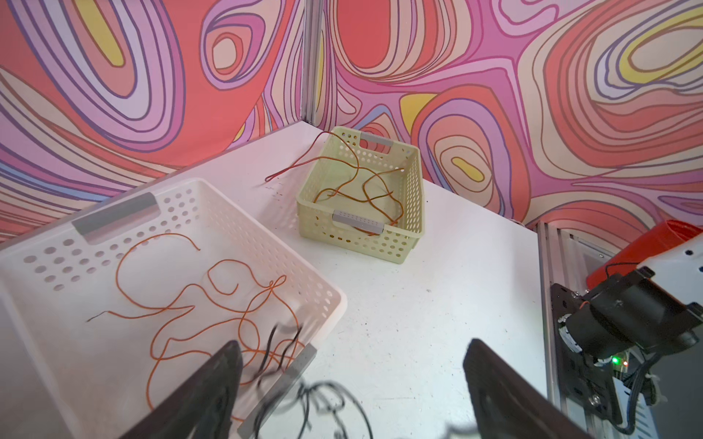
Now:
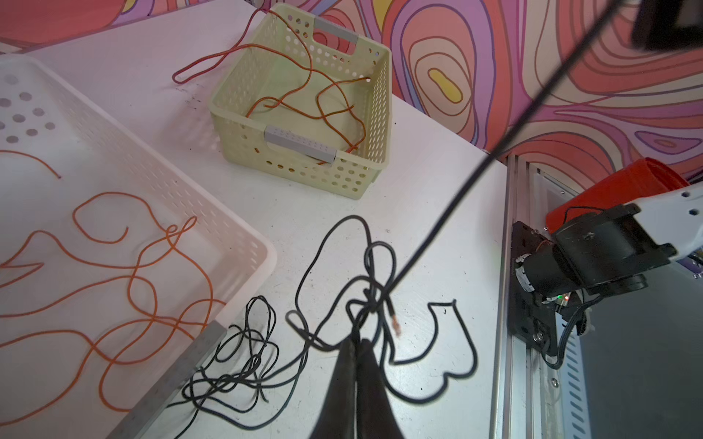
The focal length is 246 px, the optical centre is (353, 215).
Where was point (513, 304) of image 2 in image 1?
[562, 364]
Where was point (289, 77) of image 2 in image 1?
[342, 173]
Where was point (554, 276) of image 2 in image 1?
[599, 335]
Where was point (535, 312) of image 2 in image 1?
[587, 373]
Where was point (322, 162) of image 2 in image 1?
[372, 234]
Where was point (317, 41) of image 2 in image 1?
[362, 147]
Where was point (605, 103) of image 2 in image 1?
[618, 174]
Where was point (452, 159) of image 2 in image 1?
[480, 228]
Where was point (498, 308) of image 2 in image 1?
[545, 368]
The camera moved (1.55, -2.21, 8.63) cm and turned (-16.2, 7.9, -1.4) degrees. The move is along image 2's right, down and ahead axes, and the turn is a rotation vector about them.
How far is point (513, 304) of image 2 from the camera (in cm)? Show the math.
Same point in image 1: (562, 364)
Lens distortion: small, but non-square pixels can throw off triangulation
Depth ≈ 34.6 cm
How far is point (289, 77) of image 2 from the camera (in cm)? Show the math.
Same point in image 1: (342, 173)
Lens distortion: small, but non-square pixels can throw off triangulation
Depth ≈ 45.3 cm
